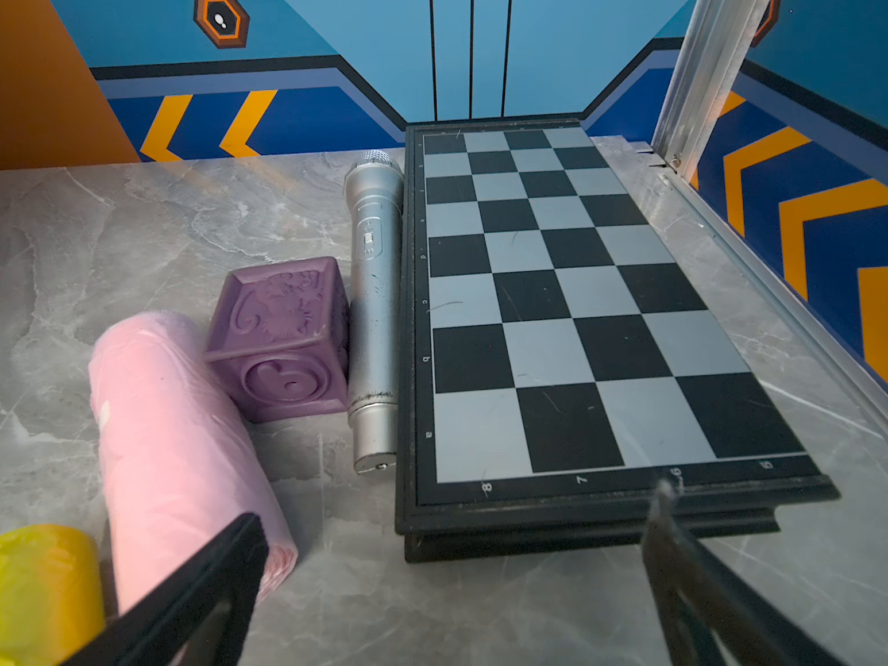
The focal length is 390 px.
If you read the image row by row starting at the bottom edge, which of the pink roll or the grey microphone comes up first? the pink roll
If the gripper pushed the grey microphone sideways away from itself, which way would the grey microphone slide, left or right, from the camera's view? left
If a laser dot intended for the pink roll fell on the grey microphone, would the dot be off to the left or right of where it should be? right
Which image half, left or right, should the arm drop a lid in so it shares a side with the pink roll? left
